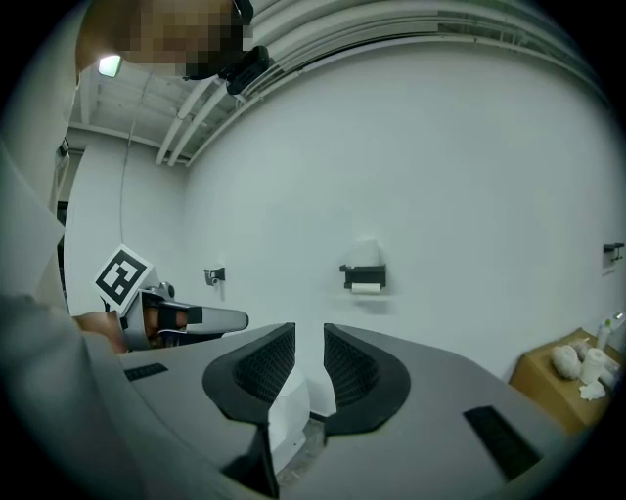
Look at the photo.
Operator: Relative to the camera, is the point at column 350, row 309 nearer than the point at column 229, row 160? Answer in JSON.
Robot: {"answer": true}
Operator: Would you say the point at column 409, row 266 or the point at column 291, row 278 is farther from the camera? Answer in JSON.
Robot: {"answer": "point at column 291, row 278"}
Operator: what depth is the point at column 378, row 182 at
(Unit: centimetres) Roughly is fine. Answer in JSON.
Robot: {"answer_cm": 57}
